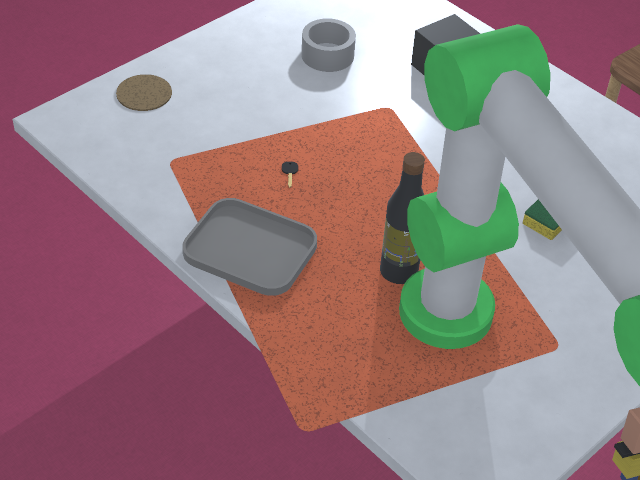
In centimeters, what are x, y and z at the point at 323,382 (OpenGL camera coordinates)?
(0.5, -20.2, -166.2)

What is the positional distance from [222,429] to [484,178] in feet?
3.69

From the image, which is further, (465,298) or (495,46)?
(465,298)

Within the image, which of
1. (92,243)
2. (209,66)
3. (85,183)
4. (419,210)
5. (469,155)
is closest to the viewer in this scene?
(469,155)

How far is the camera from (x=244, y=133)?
2.02 m

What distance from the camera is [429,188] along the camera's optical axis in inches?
76.72

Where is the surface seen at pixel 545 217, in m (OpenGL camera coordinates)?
(0.359, 0.036, -1.872)

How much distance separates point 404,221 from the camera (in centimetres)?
170.1

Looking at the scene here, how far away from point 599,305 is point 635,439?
509mm

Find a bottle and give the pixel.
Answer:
[397, 229]

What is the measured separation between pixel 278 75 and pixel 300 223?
0.40m

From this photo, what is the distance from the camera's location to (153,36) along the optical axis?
3.37 metres

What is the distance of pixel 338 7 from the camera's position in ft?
7.53

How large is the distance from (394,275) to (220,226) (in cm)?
29.2

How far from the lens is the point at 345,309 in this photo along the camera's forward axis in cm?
175.8

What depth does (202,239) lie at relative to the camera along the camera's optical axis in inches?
72.49

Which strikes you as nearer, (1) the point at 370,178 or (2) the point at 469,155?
(2) the point at 469,155

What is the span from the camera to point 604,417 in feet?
5.39
